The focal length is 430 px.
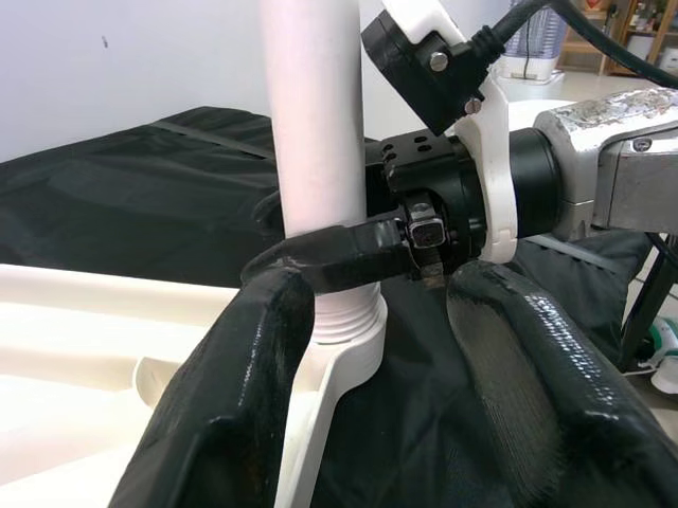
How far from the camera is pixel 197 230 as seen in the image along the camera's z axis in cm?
31.4

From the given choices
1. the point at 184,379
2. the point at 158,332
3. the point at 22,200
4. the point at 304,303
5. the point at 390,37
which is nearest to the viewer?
the point at 184,379

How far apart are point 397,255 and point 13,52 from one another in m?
0.47

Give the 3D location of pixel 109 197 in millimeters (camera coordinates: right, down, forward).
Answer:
(-202, -44, 361)

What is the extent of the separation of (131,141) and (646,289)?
0.99m

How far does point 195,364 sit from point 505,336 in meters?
0.05

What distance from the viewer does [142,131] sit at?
504 millimetres

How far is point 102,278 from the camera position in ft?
0.70

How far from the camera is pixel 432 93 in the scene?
0.14 m

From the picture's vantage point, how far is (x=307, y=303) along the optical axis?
9.6 cm

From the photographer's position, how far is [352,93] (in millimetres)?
158

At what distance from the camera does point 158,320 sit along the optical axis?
0.22 meters

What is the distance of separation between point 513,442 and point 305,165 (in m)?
0.12

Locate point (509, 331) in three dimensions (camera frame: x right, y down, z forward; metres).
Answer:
(0.026, 0.013, 0.071)

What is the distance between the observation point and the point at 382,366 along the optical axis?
215 millimetres

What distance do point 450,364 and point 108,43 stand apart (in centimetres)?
51.4

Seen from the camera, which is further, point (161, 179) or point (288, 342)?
point (161, 179)

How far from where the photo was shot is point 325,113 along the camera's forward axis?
0.16 metres

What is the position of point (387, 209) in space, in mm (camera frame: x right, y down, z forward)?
(17, -18, 192)

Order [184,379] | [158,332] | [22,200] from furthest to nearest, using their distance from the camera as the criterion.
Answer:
[22,200] → [158,332] → [184,379]

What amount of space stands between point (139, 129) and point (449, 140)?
459 millimetres

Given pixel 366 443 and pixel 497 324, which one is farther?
pixel 366 443

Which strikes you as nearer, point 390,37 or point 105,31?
point 390,37
